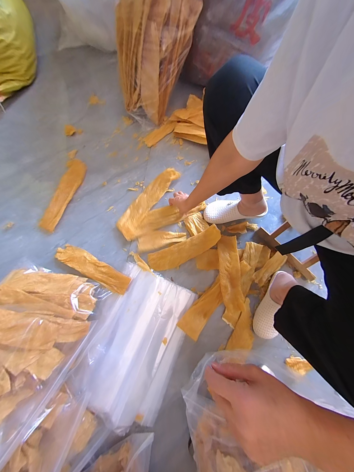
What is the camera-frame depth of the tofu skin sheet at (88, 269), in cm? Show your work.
Edge pixels: (58, 248), (126, 288)
Physical size across the line of sight ≈ 30.5 cm
Size in pixels = √((126 - 58)² + (288 - 248)²) = 79 px
Focal length ≈ 160 px
Distance from the camera = focal length · physical size / size in pixels = 160 · 30.5 / 79 = 61.8 cm
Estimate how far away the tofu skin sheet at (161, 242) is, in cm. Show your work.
Edge pixels: (137, 248), (186, 233)
Physical size across the line of sight ≈ 20.3 cm
Size in pixels = √((186 - 137)² + (248 - 233)²) = 51 px
Distance from the camera = focal length · physical size / size in pixels = 160 · 20.3 / 51 = 63.7 cm
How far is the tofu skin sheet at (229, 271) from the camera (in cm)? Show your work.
Edge pixels: (227, 236), (238, 316)
Physical size across the line of sight ≈ 30.0 cm
Size in pixels = √((238 - 227)² + (316 - 236)²) = 81 px
Distance from the camera = focal length · physical size / size in pixels = 160 · 30.0 / 81 = 59.3 cm
